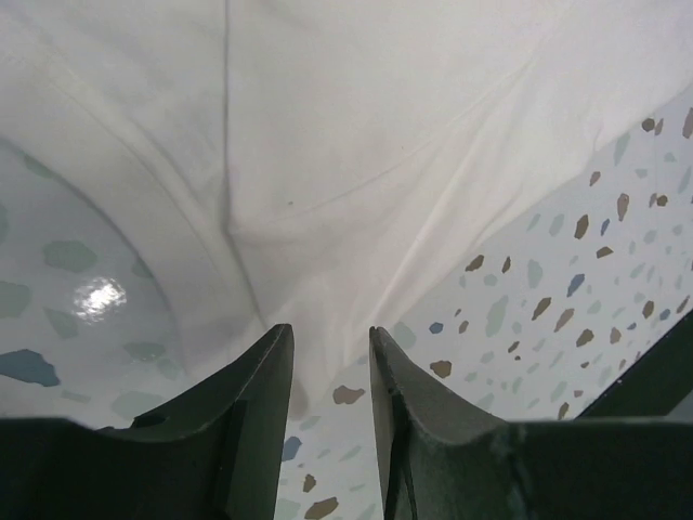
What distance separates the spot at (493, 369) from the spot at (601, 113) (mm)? I'd say 168 mm.
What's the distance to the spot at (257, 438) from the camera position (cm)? About 8.9 cm.
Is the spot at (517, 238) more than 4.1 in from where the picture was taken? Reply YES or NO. YES
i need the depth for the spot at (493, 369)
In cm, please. The spot at (493, 369) sits about 27.7 cm away.
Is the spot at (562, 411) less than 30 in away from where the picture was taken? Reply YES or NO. YES
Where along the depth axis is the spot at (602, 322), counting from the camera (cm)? It's about 32.0 cm away.
